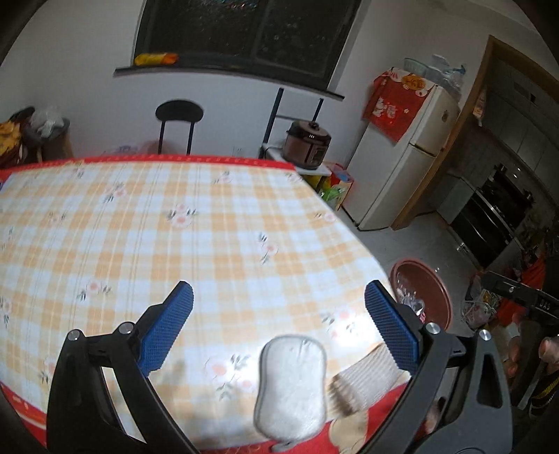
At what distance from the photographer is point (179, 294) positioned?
93 millimetres

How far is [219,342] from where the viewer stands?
25.1 centimetres

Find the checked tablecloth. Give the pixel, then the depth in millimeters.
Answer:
[195,238], 367 millimeters

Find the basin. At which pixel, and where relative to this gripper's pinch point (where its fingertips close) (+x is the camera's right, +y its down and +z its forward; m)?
(424, 274), offset (0.450, 0.126, 0.422)

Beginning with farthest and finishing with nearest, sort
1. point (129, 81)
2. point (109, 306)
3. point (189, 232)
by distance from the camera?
point (129, 81), point (189, 232), point (109, 306)

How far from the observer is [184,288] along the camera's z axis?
9.9cm

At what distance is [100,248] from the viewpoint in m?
0.279

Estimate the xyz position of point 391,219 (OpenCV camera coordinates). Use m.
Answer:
(1.059, -0.038, 1.877)

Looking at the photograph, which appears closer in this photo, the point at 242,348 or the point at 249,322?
the point at 242,348

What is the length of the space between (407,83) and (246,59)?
1156 millimetres

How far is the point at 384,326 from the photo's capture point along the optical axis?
0.084 meters

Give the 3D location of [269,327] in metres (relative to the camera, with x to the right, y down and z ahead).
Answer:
(-0.016, 0.151, 0.289)

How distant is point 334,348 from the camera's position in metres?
0.284

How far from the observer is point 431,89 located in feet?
3.183

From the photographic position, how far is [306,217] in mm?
488

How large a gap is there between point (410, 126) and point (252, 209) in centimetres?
139.2

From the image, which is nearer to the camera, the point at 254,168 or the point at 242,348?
the point at 242,348

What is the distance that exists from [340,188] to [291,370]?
1594 millimetres

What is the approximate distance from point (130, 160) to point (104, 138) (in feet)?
2.913

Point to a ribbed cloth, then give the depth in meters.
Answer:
[366,370], 0.223 meters
